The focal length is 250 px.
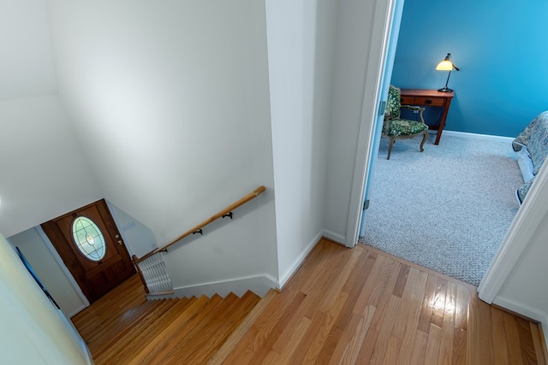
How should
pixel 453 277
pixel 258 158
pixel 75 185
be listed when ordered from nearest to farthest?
pixel 258 158, pixel 453 277, pixel 75 185

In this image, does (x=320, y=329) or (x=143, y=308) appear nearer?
(x=320, y=329)

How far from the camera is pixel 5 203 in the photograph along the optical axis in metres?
2.72

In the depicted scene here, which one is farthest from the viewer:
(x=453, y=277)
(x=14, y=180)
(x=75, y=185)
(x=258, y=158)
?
(x=75, y=185)

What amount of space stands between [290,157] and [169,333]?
5.47ft

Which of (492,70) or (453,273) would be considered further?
(492,70)

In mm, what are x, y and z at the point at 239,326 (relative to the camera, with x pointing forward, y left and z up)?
(1540, 217, -899)

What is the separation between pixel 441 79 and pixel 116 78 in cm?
447

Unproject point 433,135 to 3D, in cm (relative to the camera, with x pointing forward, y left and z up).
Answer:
(423, -274, 81)

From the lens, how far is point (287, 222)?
5.20 ft

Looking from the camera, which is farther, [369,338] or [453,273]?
[453,273]

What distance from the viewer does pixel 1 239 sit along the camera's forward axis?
2049 millimetres

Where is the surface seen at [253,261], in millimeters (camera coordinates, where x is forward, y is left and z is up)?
(1788, 146, -578)

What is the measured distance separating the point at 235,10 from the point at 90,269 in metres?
4.73

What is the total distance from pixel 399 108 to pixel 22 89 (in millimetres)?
4567

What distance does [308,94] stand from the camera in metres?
1.40

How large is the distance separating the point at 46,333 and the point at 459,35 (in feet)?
17.9

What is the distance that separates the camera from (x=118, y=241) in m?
4.41

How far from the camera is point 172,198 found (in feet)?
7.06

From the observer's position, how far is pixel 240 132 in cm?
130

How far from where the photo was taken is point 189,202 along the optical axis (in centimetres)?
198

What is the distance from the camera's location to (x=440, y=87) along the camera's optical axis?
157 inches

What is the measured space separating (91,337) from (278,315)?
11.6 feet
